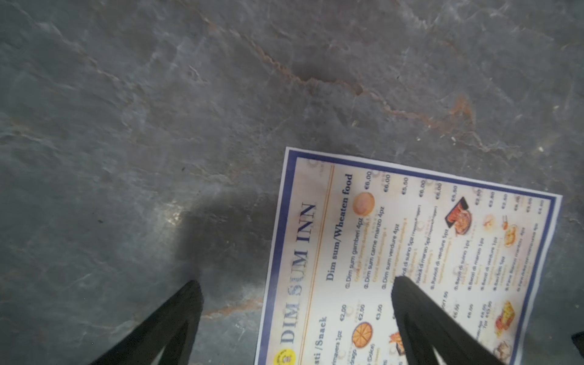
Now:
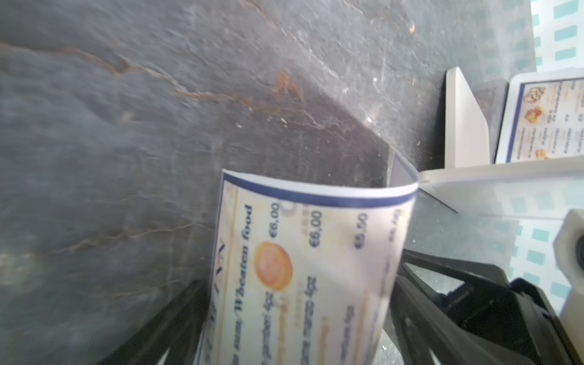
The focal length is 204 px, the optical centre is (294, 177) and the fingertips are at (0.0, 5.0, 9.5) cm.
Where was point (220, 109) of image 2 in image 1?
[408, 124]
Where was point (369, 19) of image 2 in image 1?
[561, 45]
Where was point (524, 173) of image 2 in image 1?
out of view
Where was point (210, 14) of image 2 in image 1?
[417, 53]
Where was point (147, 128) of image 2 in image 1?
[362, 133]
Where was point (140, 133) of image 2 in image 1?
[358, 136]
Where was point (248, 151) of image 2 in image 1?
[420, 160]
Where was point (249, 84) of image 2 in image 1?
[433, 106]
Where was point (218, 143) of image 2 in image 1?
[401, 150]
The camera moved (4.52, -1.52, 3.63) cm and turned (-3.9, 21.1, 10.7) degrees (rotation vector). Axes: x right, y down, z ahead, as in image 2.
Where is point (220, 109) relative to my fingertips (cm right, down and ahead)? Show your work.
In image 1: (408, 124)
Lens distortion: small
With the camera's turn undone = (408, 124) rotated by (3.9, -21.1, -10.7) degrees = (313, 104)
Disparity in x = 313 - 220 = 93 px
Pixels from centre = 313 - 294 = 19 px
Depth = (focal length × move right - pixels from centre × move ahead) / disparity = (204 × 4.52 - 19 × 3.63) / 93 = (922.08 - 68.97) / 93 = 853.11 / 93 = 9.2 cm
Right of the camera ≈ -3.3 cm
Down from the camera ≈ -2.9 cm
From the fingertips = (right, down, depth) - fingertips = (-3.3, -2.9, 9.2) - (0.0, 5.0, 9.5) = (-3.3, -7.9, -0.3) cm
Would closing now pinch that exact spot? no
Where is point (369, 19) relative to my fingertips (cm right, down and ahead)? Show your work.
In image 1: (561, 45)
Lens distortion: small
With the camera's turn undone = (561, 45) rotated by (3.9, -21.1, -10.7) degrees = (406, 35)
Disparity in x = 406 - 369 = 37 px
Pixels from centre = 406 - 294 = 112 px
Depth = (focal length × move right - pixels from centre × move ahead) / disparity = (204 × 4.52 - 112 × 3.63) / 37 = (922.08 - 406.56) / 37 = 515.52 / 37 = 13.9 cm
Right of the camera ≈ 5.1 cm
Down from the camera ≈ -10.1 cm
From the fingertips = (right, down, depth) - fingertips = (5.1, -10.1, 13.9) - (0.0, 5.0, 9.5) = (5.1, -15.1, 4.4) cm
Would closing now pinch that exact spot? no
